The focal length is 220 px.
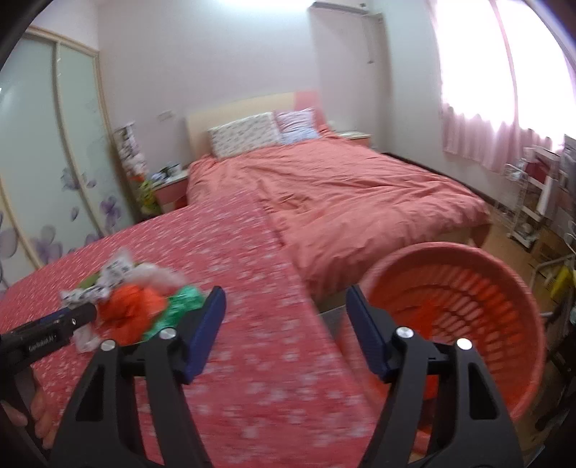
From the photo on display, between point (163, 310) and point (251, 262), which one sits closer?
point (163, 310)

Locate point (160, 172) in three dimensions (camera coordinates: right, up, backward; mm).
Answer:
(-1322, 652, -1968)

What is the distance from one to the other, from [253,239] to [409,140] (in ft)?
9.626

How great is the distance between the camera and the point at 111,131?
1.620 m

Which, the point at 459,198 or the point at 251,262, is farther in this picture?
the point at 459,198

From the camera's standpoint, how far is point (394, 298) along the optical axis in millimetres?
299

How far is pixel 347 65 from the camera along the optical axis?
210.3cm

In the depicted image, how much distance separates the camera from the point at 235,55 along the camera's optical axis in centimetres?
172.4

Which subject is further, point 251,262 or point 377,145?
point 377,145

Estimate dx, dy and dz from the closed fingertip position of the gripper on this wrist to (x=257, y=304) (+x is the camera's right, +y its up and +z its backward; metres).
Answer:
(-0.033, -0.037, -0.100)

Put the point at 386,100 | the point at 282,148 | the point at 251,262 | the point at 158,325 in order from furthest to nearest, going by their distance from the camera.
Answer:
the point at 386,100, the point at 282,148, the point at 251,262, the point at 158,325

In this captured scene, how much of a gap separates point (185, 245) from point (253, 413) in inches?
11.34

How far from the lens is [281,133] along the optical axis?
81.72 inches

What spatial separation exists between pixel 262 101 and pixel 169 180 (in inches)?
49.19

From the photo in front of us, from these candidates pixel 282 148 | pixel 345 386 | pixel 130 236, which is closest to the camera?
pixel 345 386

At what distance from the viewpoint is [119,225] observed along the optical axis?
5.546 ft

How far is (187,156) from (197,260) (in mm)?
2221

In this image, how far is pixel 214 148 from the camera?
191.4 centimetres

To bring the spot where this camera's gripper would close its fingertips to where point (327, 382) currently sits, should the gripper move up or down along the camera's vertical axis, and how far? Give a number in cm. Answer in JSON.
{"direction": "down", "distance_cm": 8.2}

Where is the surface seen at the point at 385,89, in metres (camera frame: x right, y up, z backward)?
(1.378, 2.054, -2.391)

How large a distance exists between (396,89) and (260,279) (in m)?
3.162

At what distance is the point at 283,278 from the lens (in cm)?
25.7

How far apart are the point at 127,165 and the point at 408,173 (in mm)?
2438

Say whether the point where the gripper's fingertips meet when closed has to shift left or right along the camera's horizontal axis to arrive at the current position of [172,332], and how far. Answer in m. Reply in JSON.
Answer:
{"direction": "left", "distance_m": 0.046}

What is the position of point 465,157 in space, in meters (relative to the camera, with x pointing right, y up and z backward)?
(1.882, 0.830, -1.667)

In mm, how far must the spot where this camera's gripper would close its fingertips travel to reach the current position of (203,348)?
61

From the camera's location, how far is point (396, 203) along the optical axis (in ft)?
2.736
